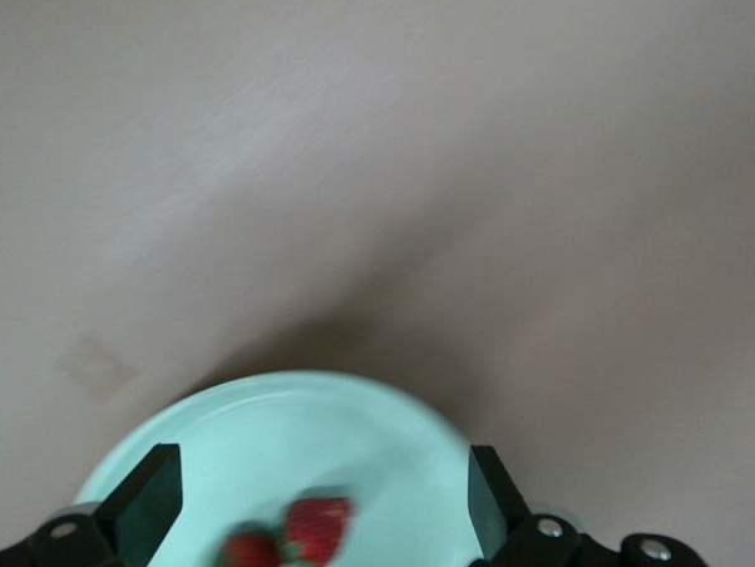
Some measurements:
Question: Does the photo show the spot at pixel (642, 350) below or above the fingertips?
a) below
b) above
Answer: b) above

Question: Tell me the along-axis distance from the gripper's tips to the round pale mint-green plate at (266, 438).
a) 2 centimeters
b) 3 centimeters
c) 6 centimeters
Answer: c) 6 centimeters

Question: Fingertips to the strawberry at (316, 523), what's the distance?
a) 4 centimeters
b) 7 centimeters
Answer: b) 7 centimeters

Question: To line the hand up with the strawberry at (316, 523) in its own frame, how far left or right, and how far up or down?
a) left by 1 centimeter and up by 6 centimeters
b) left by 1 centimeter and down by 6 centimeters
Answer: b) left by 1 centimeter and down by 6 centimeters

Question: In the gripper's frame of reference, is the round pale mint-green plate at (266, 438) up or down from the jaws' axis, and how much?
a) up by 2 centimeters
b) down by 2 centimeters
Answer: b) down by 2 centimeters

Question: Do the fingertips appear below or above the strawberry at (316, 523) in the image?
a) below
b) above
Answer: b) above

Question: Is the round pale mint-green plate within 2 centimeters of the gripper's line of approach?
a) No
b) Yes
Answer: a) No

